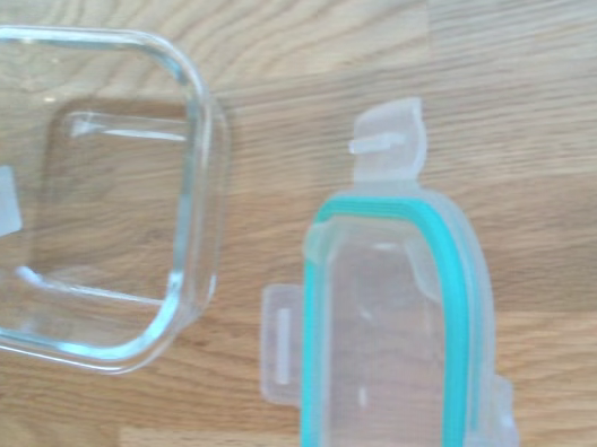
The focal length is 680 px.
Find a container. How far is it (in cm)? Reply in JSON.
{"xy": [93, 130], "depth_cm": 32.3}
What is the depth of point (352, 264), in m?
0.273
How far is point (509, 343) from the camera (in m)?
0.258
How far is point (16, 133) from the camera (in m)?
0.337
